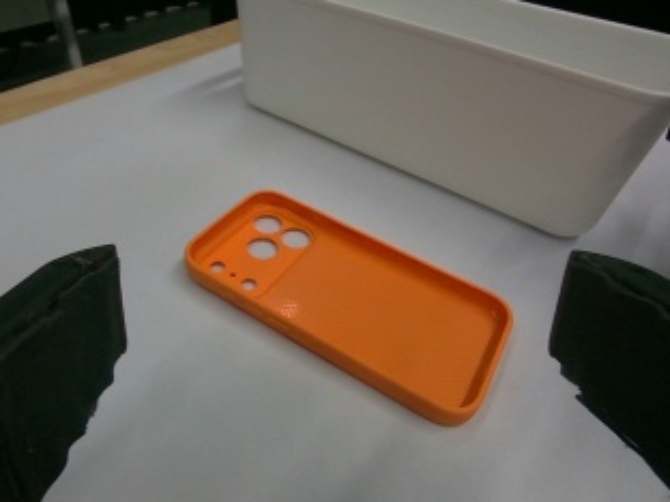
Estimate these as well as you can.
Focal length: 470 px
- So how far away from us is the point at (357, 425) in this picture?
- 18.7 centimetres
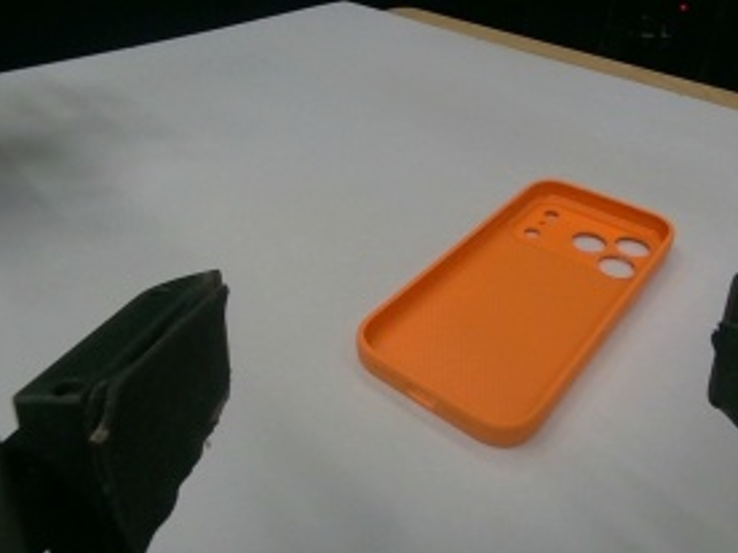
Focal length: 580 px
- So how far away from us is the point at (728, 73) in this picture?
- 148.3 centimetres
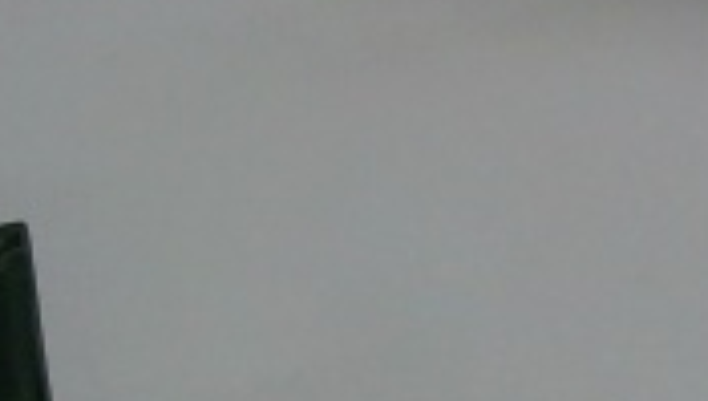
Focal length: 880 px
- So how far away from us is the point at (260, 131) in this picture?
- 27.3 centimetres
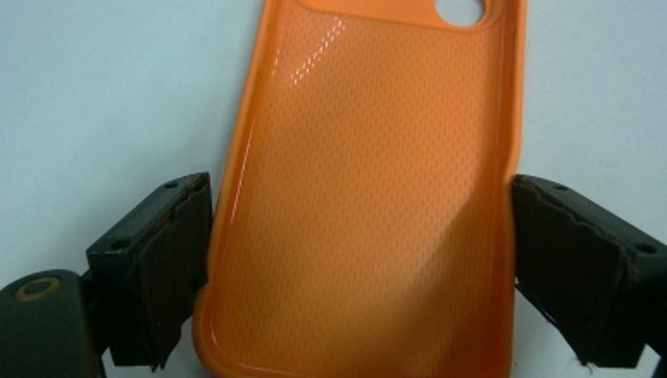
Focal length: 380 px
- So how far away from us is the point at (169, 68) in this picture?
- 11.4 centimetres
